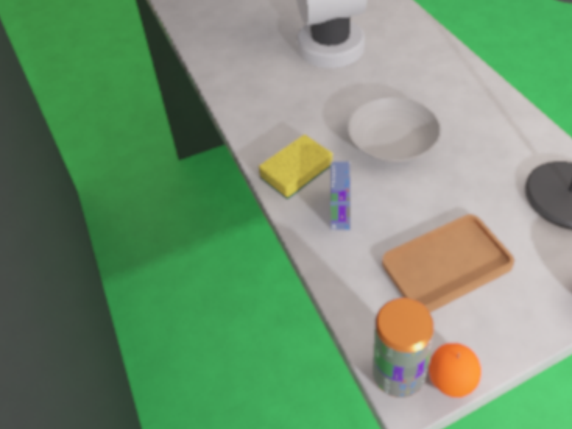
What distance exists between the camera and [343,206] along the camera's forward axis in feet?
2.954

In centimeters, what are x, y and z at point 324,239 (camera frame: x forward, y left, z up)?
(93.5, -5.9, -3.4)

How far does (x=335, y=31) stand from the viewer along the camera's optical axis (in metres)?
1.156

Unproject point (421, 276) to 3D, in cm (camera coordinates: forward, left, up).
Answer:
(87.8, -19.1, -8.5)

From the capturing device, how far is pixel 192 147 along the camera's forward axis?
6.623 ft

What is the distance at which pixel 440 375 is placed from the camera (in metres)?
0.744

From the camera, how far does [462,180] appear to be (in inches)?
38.86

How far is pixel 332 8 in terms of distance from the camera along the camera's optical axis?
1100mm

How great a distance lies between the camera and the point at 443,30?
4.104ft

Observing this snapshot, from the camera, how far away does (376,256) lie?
909mm

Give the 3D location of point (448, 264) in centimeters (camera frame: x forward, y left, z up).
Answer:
(88.7, -23.1, -6.9)

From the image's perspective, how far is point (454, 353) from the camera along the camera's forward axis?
747mm
